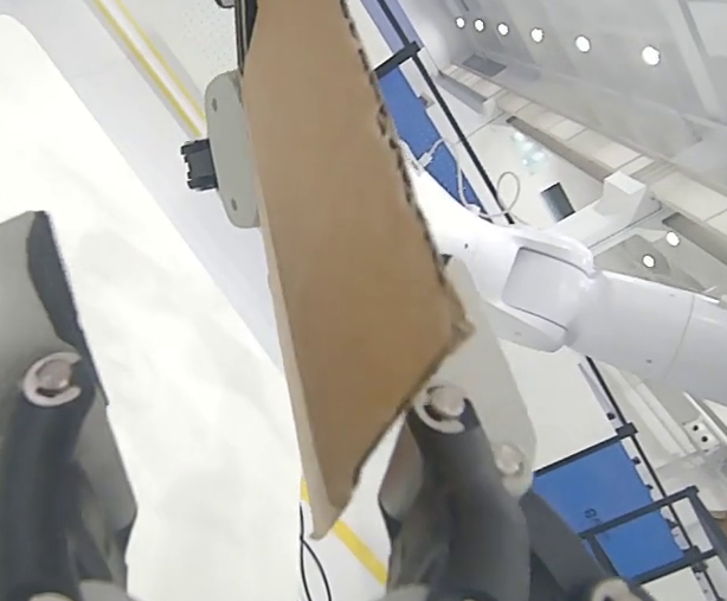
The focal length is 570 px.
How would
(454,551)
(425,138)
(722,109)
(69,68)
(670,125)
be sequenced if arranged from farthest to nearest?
(670,125) → (722,109) → (425,138) → (69,68) → (454,551)

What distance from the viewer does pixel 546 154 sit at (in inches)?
248.46

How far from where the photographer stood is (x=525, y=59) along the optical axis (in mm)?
7115

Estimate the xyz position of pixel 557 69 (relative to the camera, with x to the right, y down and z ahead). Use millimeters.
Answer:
(2263, -2711, 6923)

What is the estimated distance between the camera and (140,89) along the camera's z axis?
2.51m

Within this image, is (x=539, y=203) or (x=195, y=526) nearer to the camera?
(x=195, y=526)

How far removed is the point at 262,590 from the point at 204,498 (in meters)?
0.10

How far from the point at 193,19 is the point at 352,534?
8.074ft

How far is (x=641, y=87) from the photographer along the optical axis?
6.24 metres

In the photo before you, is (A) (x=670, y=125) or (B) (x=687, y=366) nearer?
(B) (x=687, y=366)

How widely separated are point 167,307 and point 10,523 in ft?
1.71

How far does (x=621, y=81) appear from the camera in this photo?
638.7 cm

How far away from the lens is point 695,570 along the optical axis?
3601 mm

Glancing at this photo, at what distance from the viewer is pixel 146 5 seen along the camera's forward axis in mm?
2621

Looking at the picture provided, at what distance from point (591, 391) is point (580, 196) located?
122.74 inches

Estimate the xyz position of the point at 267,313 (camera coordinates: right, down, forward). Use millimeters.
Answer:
(-439, 60, 2577)

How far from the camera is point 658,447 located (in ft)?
14.62
